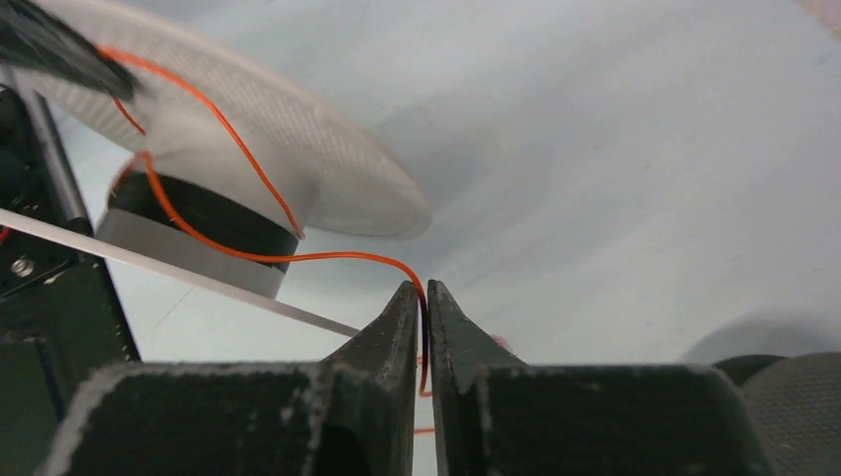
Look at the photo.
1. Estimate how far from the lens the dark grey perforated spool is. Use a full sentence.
From the look of it, the dark grey perforated spool is 10.5 inches from the camera.
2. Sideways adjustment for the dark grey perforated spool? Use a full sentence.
The lateral shift required before the jaws line up with the dark grey perforated spool is 9.2 inches right.
